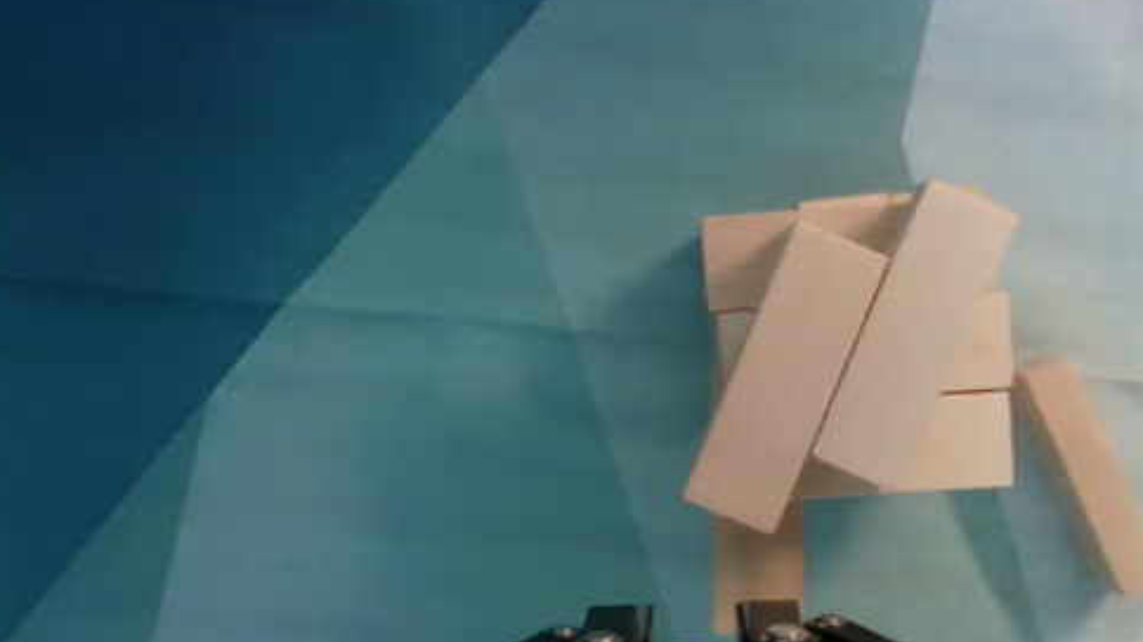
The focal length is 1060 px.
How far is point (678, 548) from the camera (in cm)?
35.2
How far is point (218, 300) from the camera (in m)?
0.35
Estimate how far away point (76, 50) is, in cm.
34.3
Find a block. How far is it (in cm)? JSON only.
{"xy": [1054, 407], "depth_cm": 32.9}
